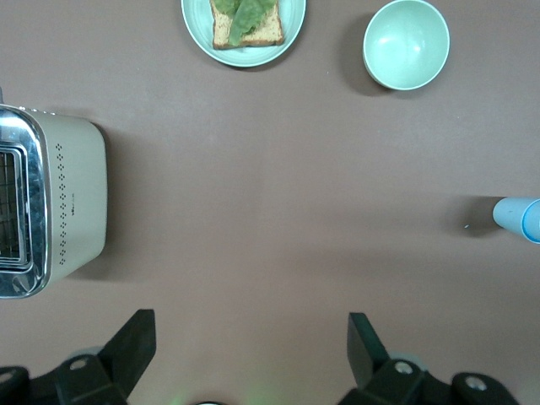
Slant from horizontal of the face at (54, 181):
89°
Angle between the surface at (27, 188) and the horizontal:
4°
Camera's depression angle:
82°
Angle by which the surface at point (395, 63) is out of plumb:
85°
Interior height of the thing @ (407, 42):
3.9 centimeters
